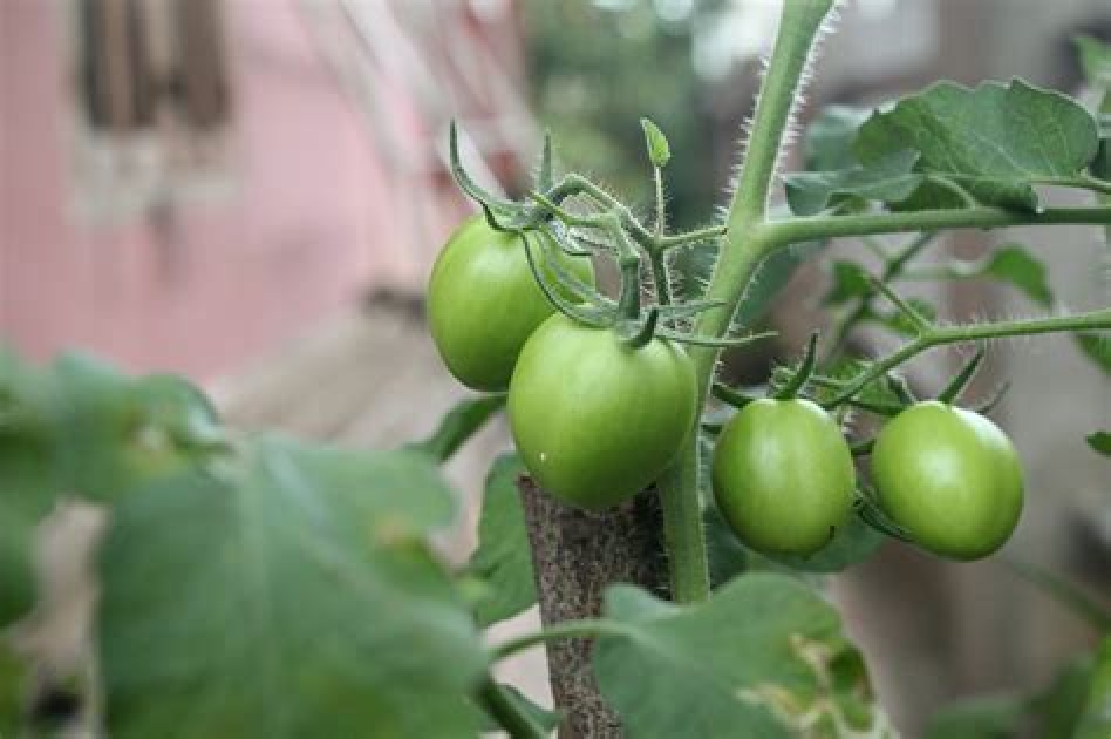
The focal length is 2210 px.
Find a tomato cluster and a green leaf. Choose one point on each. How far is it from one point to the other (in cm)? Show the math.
Tomato cluster: pixel (655, 402), depth ≈ 52.2 cm
Green leaf: pixel (985, 139), depth ≈ 62.6 cm
Offset across the image ≈ 12.3 cm
Depth offset = 62.6 − 52.2 = 10.4 cm
Straight-line distance = √(offset across the image² + depth offset²) = √(12.3² + 10.4²) = 16.1 cm
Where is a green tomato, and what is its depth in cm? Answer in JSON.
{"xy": [598, 411], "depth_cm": 52.6}
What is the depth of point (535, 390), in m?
0.533
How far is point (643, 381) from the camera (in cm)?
52.1
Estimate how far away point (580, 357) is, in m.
0.524
